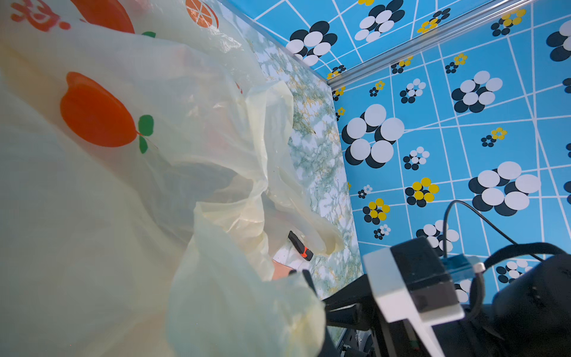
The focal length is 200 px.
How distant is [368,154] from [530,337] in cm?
64.5

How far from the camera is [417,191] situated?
67.0cm

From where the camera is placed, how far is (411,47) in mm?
647

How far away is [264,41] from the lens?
45.3cm

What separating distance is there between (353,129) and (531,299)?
687 mm

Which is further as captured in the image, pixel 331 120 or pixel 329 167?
pixel 331 120

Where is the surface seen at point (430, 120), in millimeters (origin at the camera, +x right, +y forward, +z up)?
(426, 645, 136)

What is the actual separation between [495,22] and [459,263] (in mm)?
756

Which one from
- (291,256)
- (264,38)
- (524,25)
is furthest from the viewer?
(524,25)

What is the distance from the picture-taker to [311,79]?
631mm

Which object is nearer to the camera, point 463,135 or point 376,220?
point 463,135

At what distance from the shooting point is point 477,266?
125 mm

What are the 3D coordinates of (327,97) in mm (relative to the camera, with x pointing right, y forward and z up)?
(105, 715, 228)

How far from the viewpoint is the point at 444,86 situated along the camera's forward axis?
62.4 cm

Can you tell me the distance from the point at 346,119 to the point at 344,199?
0.299 metres

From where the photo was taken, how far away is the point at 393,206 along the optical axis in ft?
2.328

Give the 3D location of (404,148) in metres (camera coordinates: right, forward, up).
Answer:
(0.365, 0.688, 0.054)

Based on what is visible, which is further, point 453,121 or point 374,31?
point 453,121

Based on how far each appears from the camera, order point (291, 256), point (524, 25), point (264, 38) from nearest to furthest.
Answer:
point (291, 256)
point (264, 38)
point (524, 25)

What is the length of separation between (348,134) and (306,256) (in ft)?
1.641

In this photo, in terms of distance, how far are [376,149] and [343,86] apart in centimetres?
26.5

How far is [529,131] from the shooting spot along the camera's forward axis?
0.527 meters

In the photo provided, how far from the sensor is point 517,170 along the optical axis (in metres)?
0.542
